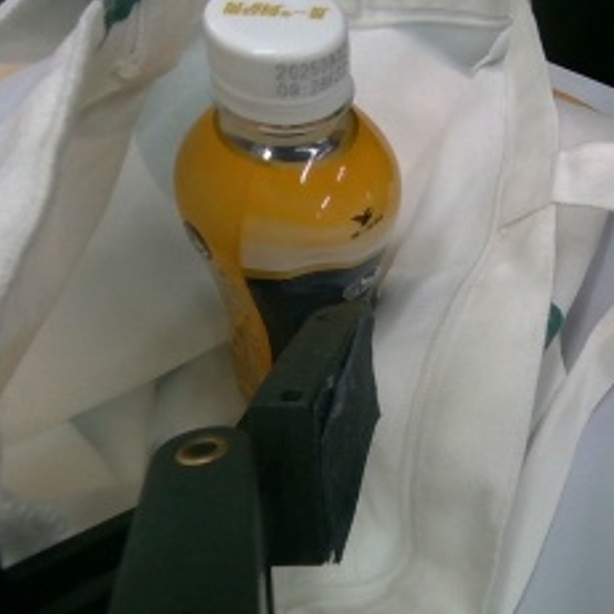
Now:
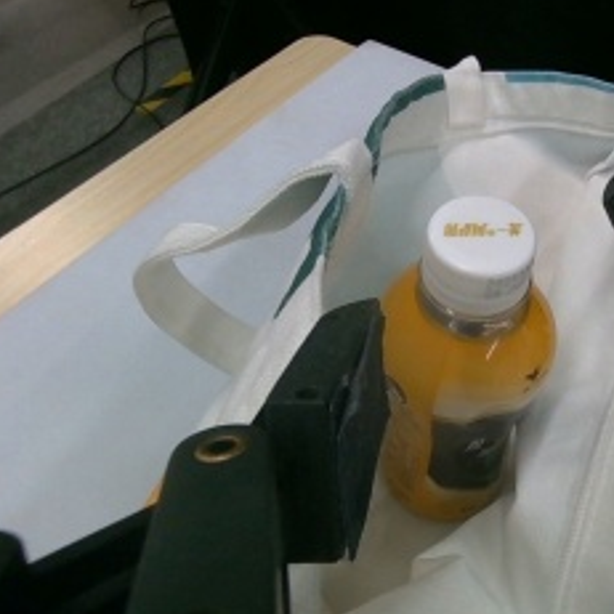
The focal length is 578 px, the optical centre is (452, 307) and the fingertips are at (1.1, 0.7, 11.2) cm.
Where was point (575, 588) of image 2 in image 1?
[420, 479]
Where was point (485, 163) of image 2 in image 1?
[361, 52]
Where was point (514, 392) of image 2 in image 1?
[340, 237]
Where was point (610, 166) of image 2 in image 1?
[493, 59]
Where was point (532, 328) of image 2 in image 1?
[360, 155]
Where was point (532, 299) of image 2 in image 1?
[358, 120]
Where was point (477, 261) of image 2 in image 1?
[262, 42]
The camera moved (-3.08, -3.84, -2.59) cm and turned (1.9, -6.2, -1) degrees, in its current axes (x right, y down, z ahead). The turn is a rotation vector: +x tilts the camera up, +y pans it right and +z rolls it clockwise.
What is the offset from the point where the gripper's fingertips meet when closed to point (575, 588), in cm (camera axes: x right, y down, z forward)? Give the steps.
Match in image 1: (420, 479)
Lens distortion: small
With the camera's turn undone = (420, 479) rotated by (-1.9, 6.2, 1) degrees = (479, 500)
Parallax in x = 479 - 575 = -96 px
Pixels from centre = 479 - 452 = 27 px
Depth = (focal length · move right - pixels from centre · move ahead) / parallax = (578 · (-3.08) - 27 · (-2.59)) / (-96) = (-1780.24 - (-69.93)) / (-96) = -1710.31 / (-96) = 17.8 cm
Right of the camera = (x - centre x) · depth / focal length = (575 - 452) · 17.8 / 578 = 3.8 cm
Down from the camera = (y - centre y) · depth / focal length = (588 - 307) · 17.8 / 578 = 8.7 cm
From the fingertips = (right, down, depth) - fingertips = (3.8, 8.7, 17.8) - (1.1, 0.7, 11.2) = (2.7, 8.0, 6.6) cm
Between the fingers? no
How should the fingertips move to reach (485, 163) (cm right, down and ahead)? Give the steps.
Match in image 1: (361, 52)
Lens distortion: small
With the camera's turn undone = (361, 52) rotated by (-1.9, 6.2, 1) degrees = (429, 76)
Parallax in y = 76 - 163 = -87 px
Pixels from centre = 76 - 307 = -231 px
Depth = (focal length · move down - pixels from centre · move ahead) / parallax = (578 · (-3.84) - (-231) · (-2.59)) / (-87) = (-2219.52 - 598.29) / (-87) = -2817.81 / (-87) = 32.4 cm
Right of the camera = (x - centre x) · depth / focal length = (485 - 452) · 32.4 / 578 = 1.8 cm
Down from the camera = (y - centre y) · depth / focal length = (163 - 307) · 32.4 / 578 = -8.1 cm
From the fingertips = (right, down, depth) - fingertips = (1.8, -8.1, 32.4) - (1.1, 0.7, 11.2) = (0.7, -8.8, 21.2) cm
Between the fingers? no
